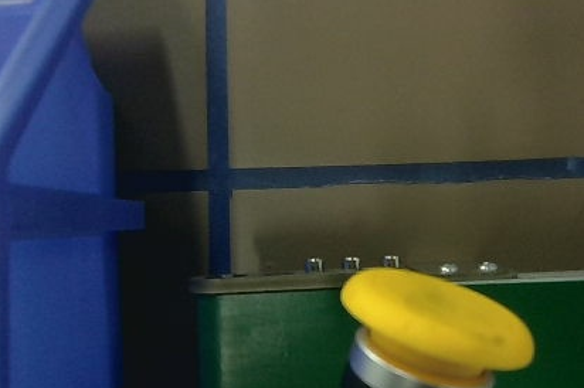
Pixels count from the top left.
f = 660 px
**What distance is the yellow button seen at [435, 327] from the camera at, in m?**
0.127 m

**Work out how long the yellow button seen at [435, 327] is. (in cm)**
4.1 cm

